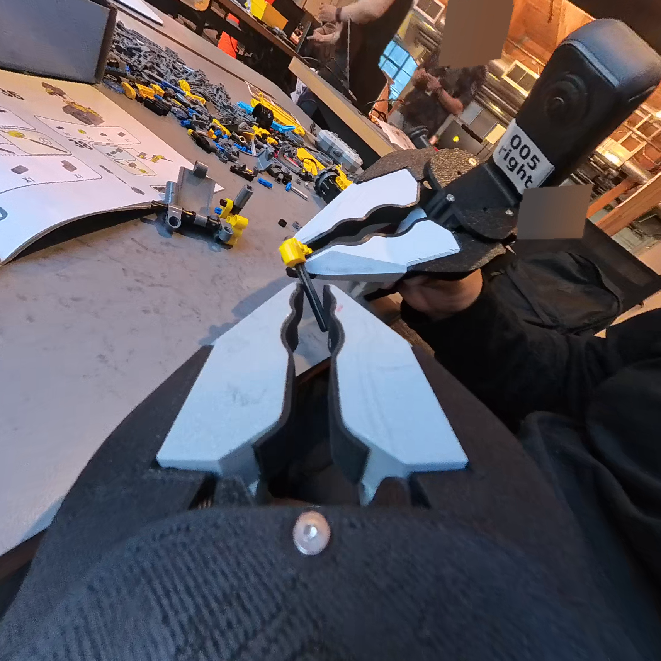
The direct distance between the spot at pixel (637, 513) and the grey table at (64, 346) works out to 28 centimeters.
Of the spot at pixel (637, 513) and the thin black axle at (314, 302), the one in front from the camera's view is the thin black axle at (314, 302).
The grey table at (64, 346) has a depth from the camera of 11 centimeters.
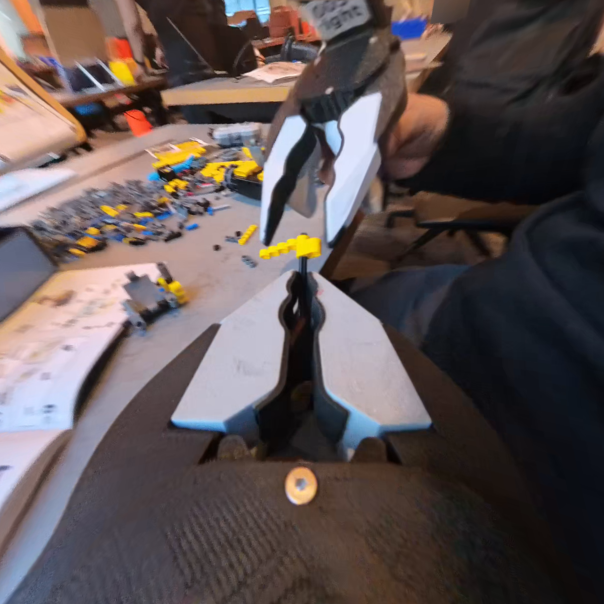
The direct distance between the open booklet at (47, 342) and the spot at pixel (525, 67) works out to 121 centimeters.
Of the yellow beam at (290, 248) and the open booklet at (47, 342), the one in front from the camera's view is the yellow beam.
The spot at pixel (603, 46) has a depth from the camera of 98 centimeters.
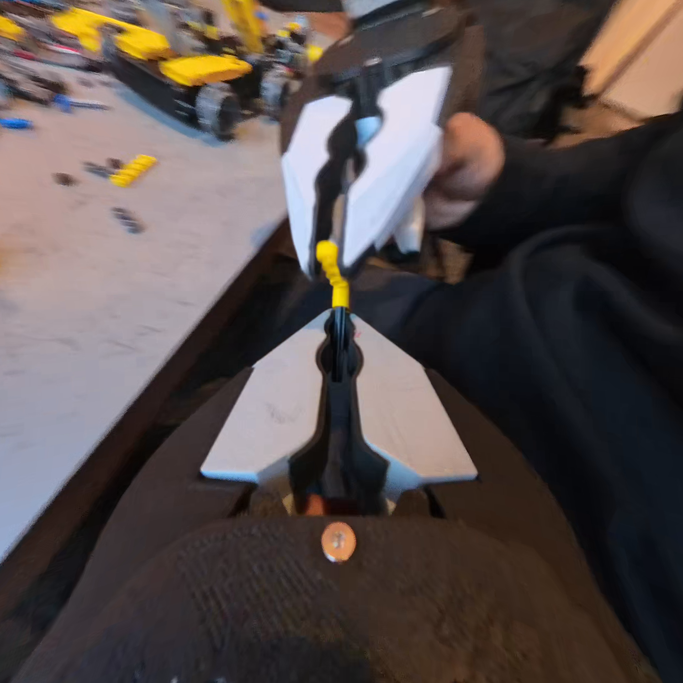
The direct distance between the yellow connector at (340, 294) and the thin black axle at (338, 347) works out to 2 centimeters.
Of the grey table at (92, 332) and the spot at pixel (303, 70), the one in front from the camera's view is the grey table at (92, 332).
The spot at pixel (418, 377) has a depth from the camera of 9 centimeters.
